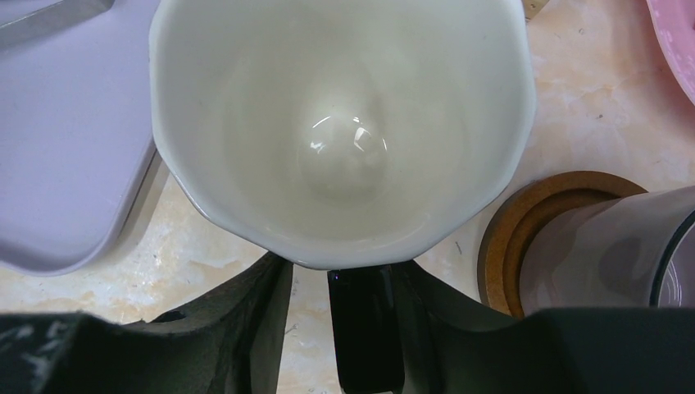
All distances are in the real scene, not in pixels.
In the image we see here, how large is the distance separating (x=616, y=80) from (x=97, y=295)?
0.312 metres

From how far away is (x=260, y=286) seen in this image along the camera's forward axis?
0.097 m

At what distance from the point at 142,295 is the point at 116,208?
4.8cm

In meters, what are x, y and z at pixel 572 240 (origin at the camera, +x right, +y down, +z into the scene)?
(0.093, 0.017, 0.145)

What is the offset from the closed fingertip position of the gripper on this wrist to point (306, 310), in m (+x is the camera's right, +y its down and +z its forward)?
(-0.018, 0.038, 0.038)

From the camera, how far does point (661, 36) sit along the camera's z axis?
0.184 m

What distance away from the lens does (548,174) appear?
195mm

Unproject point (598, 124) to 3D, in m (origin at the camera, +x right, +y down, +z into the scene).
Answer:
(0.142, -0.042, 0.198)

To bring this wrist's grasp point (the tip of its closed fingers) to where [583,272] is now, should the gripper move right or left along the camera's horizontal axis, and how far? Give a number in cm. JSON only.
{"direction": "right", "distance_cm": 9.0}

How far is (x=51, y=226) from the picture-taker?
188mm

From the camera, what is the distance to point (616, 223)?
4.98 inches

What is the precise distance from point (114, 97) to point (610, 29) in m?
0.286

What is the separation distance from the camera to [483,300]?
0.187 m

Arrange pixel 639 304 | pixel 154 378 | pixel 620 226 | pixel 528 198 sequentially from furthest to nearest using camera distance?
pixel 528 198 > pixel 620 226 > pixel 639 304 > pixel 154 378

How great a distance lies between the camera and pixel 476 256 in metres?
0.191

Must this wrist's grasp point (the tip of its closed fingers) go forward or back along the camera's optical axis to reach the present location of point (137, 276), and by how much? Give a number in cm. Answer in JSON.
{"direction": "forward", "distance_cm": 3.9}

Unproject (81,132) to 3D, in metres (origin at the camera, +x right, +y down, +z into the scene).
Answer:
(-0.147, -0.037, 0.193)

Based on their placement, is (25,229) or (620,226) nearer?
(620,226)

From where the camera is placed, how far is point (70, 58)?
0.196 meters

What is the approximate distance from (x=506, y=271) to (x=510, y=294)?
0.012 meters

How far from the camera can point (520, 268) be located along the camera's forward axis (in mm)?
181

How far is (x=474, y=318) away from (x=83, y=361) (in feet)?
0.205

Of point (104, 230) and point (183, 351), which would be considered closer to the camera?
point (183, 351)

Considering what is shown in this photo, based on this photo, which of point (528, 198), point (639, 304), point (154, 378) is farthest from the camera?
point (528, 198)

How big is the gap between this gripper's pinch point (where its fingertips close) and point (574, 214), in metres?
0.112

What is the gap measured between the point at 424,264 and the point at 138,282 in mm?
154

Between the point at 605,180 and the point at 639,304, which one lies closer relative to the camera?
the point at 639,304
